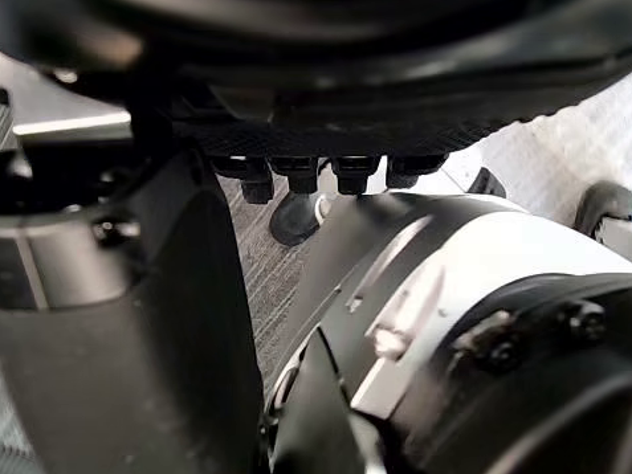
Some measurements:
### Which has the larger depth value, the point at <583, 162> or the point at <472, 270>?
the point at <583, 162>

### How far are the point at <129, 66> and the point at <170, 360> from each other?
0.036 metres

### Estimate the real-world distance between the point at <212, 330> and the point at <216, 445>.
0.018 metres

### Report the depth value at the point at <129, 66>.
0.048 metres

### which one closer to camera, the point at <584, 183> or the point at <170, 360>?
the point at <170, 360>

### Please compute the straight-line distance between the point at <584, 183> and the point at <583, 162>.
0.029 metres

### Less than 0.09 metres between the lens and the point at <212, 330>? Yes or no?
yes

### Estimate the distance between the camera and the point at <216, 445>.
0.058 metres

